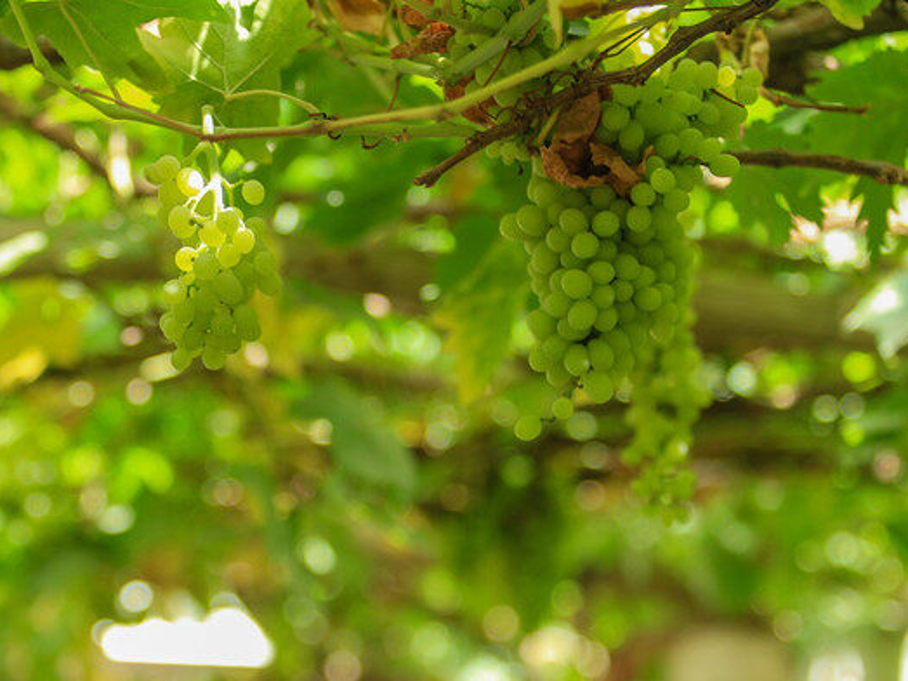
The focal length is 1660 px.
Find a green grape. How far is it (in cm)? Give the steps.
Location: (210, 268)
Edges: (193, 167), (221, 365)
Size in the image = √((221 − 193)² + (365 − 167)²) = 200 px
True size ≈ 10.5 cm
Distance = focal length × true size ÷ size in the image = 1660 × 10.5 ÷ 200 = 87.2 cm
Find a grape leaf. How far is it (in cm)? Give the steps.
Location: (483, 317)
Edges: (462, 400), (493, 221)
Size in the image = √((493 − 462)² + (400 − 221)²) = 182 px
True size ≈ 14.9 cm
Distance = focal length × true size ÷ size in the image = 1660 × 14.9 ÷ 182 = 135.9 cm
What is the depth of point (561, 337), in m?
0.89
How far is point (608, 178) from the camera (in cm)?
88.4
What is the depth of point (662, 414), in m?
1.15
